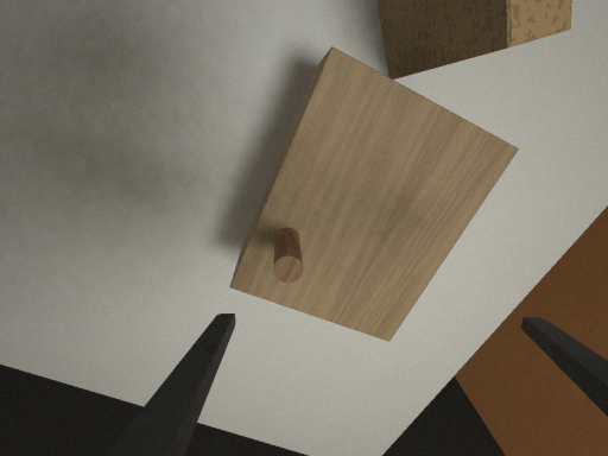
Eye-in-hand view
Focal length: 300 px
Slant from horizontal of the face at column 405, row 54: 90°
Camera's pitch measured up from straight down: 22°
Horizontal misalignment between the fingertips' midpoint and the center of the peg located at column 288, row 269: 3.0 centimetres
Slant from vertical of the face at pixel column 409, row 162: 90°
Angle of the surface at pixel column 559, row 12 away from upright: 90°
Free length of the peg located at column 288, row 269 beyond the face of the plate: 3.4 centimetres
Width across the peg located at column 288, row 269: 1.3 centimetres
